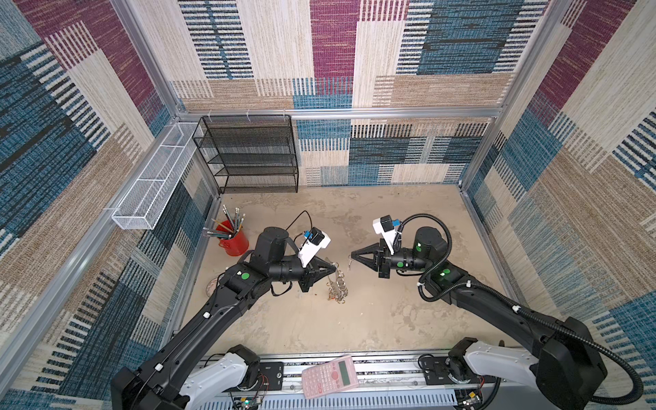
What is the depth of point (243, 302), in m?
0.495
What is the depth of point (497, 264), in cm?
102.6
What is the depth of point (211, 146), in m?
1.082
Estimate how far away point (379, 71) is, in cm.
86.3
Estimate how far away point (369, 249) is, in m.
0.676
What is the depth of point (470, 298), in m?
0.535
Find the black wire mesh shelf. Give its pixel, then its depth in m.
(257, 153), 1.115 m
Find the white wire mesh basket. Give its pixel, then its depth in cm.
(139, 207), 71.3 cm
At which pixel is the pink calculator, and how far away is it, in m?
(339, 375), 0.739 m
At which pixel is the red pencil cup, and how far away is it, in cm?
(234, 239), 91.9 cm
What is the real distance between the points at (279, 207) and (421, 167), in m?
0.682
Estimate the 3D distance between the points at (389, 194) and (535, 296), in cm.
64.7
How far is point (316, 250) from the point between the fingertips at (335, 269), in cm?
10.6
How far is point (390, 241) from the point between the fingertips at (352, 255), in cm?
11.1
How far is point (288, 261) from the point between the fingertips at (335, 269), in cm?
13.9
